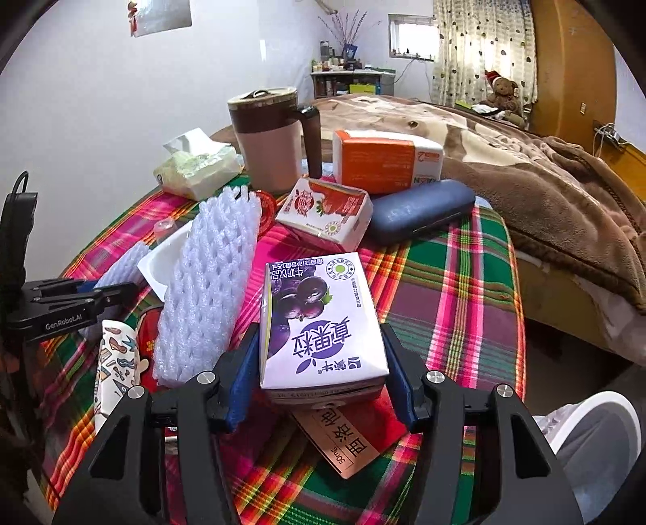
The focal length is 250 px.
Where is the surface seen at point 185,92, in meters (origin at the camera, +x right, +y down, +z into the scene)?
(-0.761, -1.019, 1.029)

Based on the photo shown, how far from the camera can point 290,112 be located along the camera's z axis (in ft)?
0.77

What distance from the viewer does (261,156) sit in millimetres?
271

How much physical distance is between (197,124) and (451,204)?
1.54 m

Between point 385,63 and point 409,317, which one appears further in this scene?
point 385,63

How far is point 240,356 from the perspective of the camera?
88mm

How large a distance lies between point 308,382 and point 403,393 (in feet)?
0.11

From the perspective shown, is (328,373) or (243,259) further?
(243,259)

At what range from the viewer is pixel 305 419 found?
109mm

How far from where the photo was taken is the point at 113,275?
176 millimetres

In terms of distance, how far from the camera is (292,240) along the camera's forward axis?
9.47 inches

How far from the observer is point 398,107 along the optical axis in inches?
42.92

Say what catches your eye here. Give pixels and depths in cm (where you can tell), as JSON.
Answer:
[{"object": "dark blue glasses case", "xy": [420, 215]}, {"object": "strawberry milk carton", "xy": [327, 213], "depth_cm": 20.1}, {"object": "purple blueberry milk carton", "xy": [323, 323], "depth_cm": 10.2}, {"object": "tan label card", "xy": [347, 448], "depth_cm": 9.7}, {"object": "patterned paper cup", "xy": [117, 363], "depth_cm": 10.6}]

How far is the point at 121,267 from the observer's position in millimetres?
183

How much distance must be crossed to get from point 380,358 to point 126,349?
0.15 m

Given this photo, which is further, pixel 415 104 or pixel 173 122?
pixel 415 104

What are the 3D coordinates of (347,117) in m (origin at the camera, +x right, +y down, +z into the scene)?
(0.122, -0.600, 0.857)

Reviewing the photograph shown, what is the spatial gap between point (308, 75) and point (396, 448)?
257.6 cm
